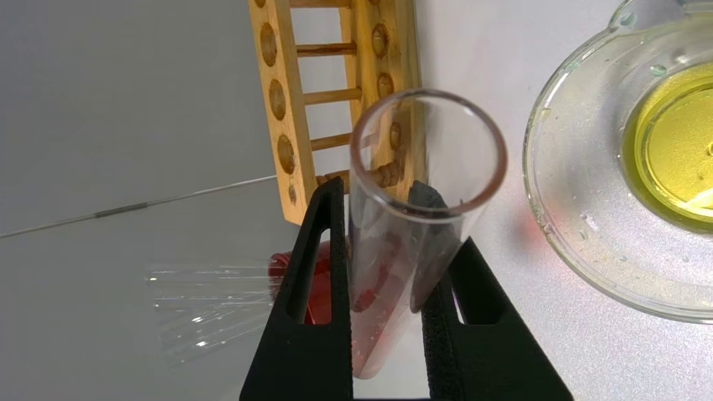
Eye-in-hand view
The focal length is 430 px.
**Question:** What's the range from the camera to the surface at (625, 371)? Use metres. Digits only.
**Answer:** 0.192

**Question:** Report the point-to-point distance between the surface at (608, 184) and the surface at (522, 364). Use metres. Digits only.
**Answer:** 0.132

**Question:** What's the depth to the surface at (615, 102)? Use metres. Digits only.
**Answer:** 0.168

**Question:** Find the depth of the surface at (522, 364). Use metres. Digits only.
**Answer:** 0.073

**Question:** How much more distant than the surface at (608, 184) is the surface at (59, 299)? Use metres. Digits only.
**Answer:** 0.190

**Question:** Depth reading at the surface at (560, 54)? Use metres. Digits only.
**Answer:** 0.185

